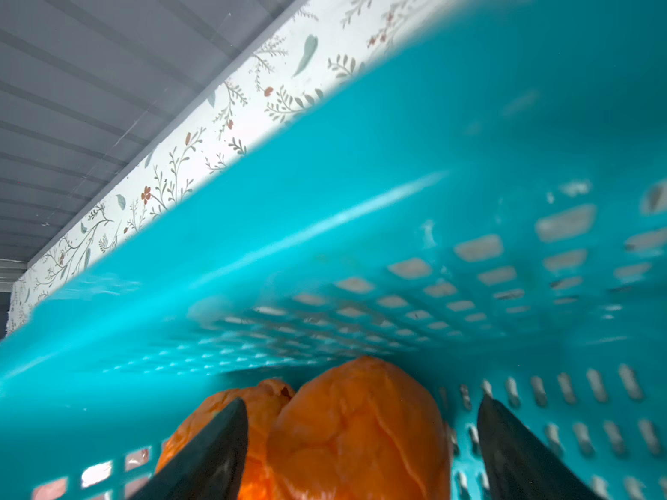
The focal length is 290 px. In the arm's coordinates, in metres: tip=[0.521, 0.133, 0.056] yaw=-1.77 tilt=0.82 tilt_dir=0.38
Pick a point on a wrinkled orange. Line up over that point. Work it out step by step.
Wrinkled orange: at (355, 436)
Going straight down, the gripper lands at: (369, 416)
Gap right in the picture: about 0.002 m
Gap up in the picture: about -0.002 m
Picture right, in the arm's axes = (cos(yaw), sin(yaw)) = (cos(-1.77), sin(-1.77)) = (-0.198, -0.980)
Picture up, in the arm's axes = (-sin(yaw), cos(yaw)) = (0.980, -0.198)
Move = gap right * picture right + gap up * picture up = 0.002 * (-0.198, -0.980) + (-0.002) * (0.980, -0.198) = (-0.002, -0.002) m
Target = tip + move = (0.521, 0.133) + (-0.002, -0.002) = (0.519, 0.131) m
Distance to move = sqrt((-0.002)^2 + (-0.002)^2) = 0.003 m
Lined up already (within 0.02 m)? 0.003 < 0.02, so yes
